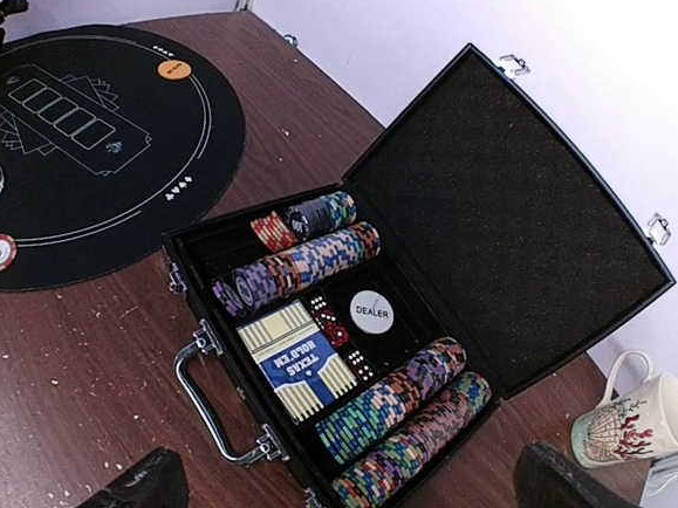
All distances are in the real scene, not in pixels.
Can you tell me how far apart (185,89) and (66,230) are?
0.265 meters

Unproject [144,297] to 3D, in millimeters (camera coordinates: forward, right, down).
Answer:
(315, -168, 37)

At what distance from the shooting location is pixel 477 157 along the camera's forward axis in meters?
0.361

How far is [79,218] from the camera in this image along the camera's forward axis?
324 millimetres

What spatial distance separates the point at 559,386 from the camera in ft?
1.459

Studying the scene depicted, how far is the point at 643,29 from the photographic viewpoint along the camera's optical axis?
0.311 meters

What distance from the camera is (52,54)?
42.5 centimetres

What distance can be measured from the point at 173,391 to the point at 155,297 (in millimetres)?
85

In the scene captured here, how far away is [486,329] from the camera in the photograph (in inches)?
14.78

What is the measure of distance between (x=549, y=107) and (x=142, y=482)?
1.759 ft

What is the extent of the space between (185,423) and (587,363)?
0.534m

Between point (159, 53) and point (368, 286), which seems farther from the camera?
point (159, 53)

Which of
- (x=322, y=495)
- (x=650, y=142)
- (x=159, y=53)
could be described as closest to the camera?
(x=322, y=495)

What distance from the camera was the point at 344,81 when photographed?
64.5 centimetres

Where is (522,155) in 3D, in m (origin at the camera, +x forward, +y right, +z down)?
(0.335, 0.170, -0.092)

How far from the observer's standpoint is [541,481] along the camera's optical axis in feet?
0.256

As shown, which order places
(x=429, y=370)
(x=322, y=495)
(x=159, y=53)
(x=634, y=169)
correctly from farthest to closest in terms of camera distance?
(x=159, y=53)
(x=634, y=169)
(x=429, y=370)
(x=322, y=495)

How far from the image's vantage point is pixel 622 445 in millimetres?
332

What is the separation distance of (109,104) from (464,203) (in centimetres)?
43.1

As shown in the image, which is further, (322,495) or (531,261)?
(531,261)

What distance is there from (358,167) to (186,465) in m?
0.335

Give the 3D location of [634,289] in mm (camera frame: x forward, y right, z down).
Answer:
(288, 264, 31)

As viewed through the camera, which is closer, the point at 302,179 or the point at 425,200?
the point at 425,200
